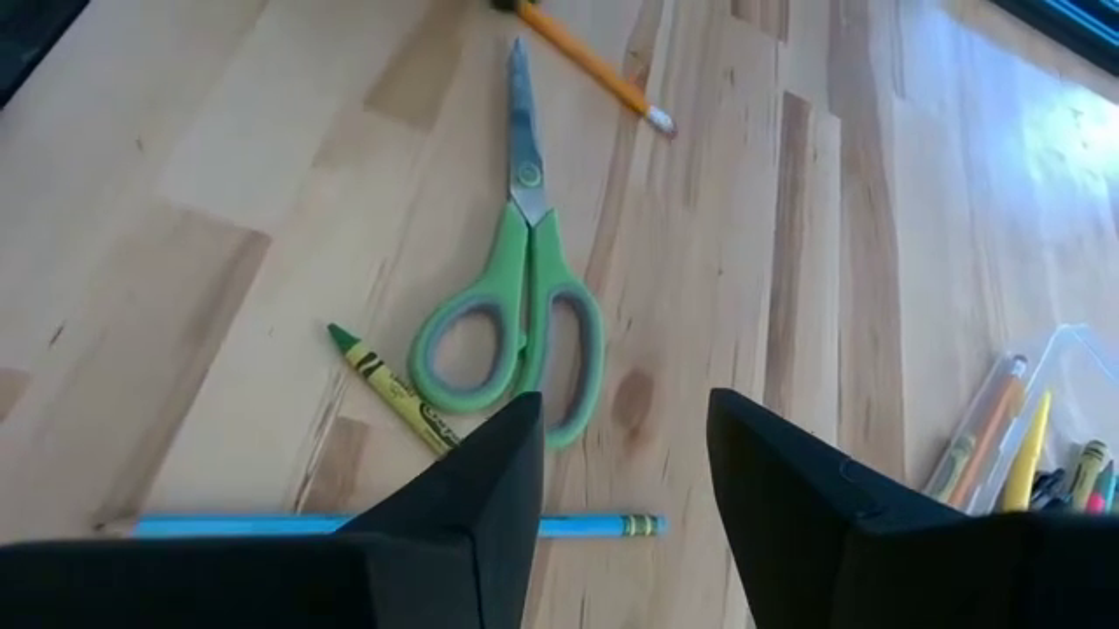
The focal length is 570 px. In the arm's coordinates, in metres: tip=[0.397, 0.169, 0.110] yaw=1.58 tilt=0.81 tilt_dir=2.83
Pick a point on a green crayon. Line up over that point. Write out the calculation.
Green crayon: pixel (389, 383)
Where the gripper would land: (502, 481)
Offset right in the picture ≈ -0.045 m
Offset up in the picture ≈ 0.030 m
Picture right, in the arm's axes = (cos(yaw), sin(yaw)) = (cos(1.58), sin(1.58)) = (-0.009, 1.000)
Picture up, in the arm's axes = (-sin(yaw), cos(yaw)) = (-1.000, -0.009)
Move = offset right × picture right + offset up × picture up = -0.045 × (-0.009, 1.000) + 0.030 × (-1.000, -0.009) = (-0.030, -0.045) m
Target = tip + move = (0.397, 0.169) + (-0.030, -0.045) = (0.367, 0.124) m
Distance to move = √((-0.030)² + (-0.045)²) = 0.054 m
Lined up already (within 0.02 m)? 0.054 ≥ 0.02, so no
